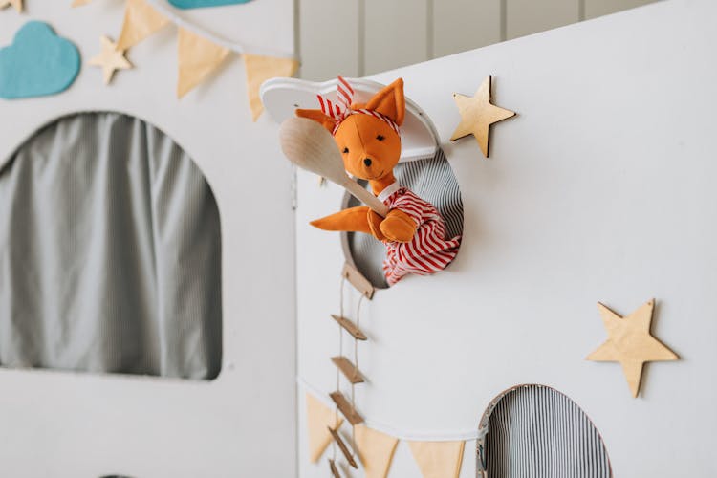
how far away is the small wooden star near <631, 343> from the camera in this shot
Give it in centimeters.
~71.1 cm

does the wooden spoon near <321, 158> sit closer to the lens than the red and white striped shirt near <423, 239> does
Yes

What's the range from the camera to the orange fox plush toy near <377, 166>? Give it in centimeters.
~75.5 cm

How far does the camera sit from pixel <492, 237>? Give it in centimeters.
~82.4 cm

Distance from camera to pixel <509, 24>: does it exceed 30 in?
Yes

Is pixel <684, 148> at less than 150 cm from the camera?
Yes

